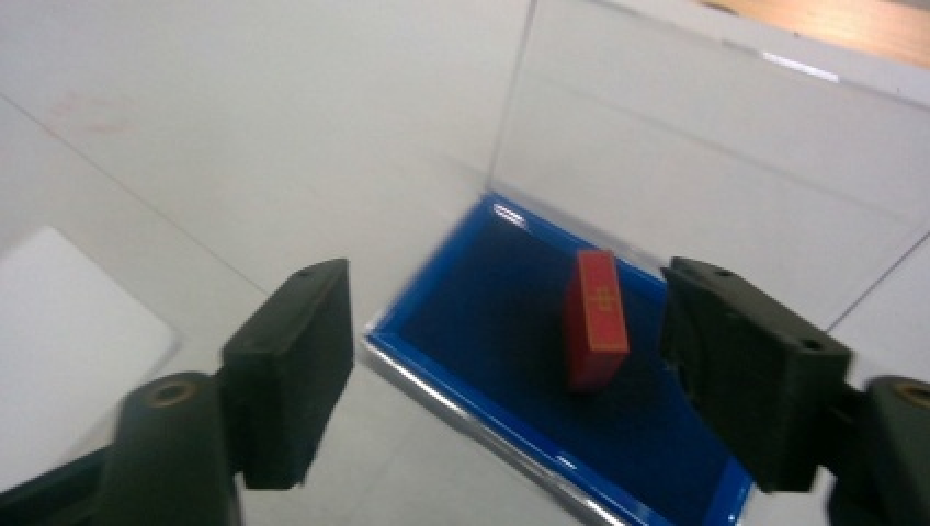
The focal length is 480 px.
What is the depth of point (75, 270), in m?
0.218
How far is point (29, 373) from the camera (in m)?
0.194
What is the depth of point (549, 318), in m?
0.179
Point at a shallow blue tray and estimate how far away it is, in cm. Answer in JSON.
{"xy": [483, 318], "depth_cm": 18.0}
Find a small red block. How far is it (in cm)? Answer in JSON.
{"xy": [595, 318], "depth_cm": 13.2}
